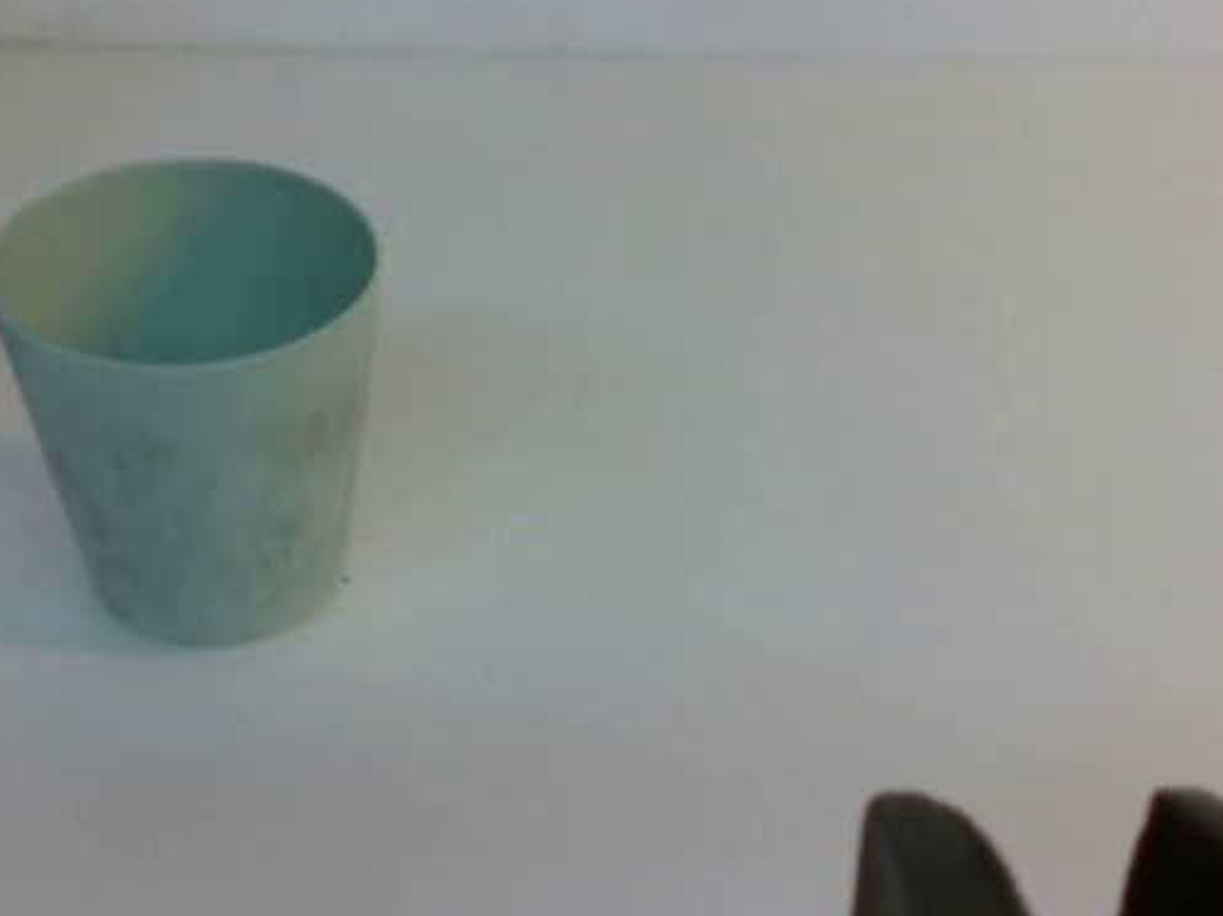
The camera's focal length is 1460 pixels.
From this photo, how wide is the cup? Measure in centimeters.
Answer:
7
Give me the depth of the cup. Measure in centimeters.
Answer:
27
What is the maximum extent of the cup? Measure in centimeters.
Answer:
11
